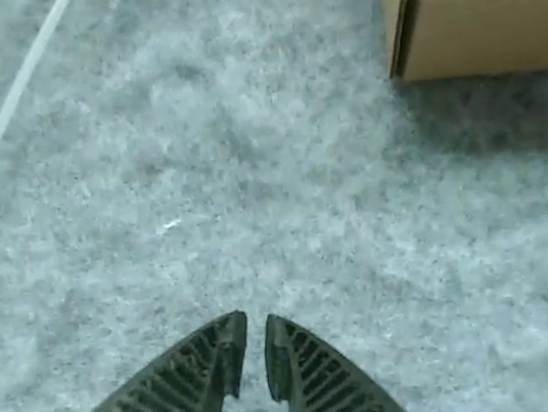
Question: Depth of the point at (222, 283) from the viewer? Tell me briefly.
Answer: About 14.3 cm from the camera.

Question: Is the point at (147, 9) farther from the camera than the point at (527, 365)?
Answer: Yes.

Question: Judging from the image, how far is the point at (137, 391) from the point at (172, 216)? Tell me briefly.
Answer: About 6.3 cm, straight-line.

Question: Could you figure out which of the point at (337, 184) and the point at (137, 391) is farther away? Answer in a sentence.
Answer: It's the point at (337, 184).

